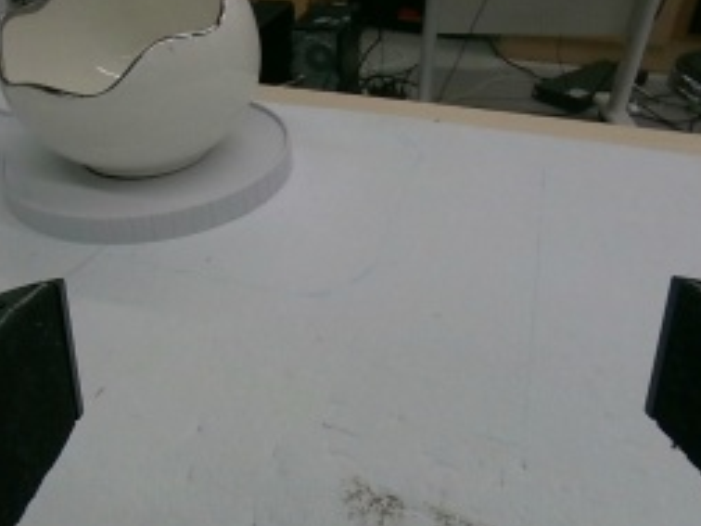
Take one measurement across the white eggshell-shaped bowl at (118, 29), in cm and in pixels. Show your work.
Physical span ≈ 12.6 cm
Edges: (5, 95), (257, 36)
Span in the image = sqrt((257 - 5)^2 + (95 - 36)^2) = 259 px
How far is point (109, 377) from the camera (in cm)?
22.9
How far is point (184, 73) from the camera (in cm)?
27.5
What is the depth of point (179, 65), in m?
0.272
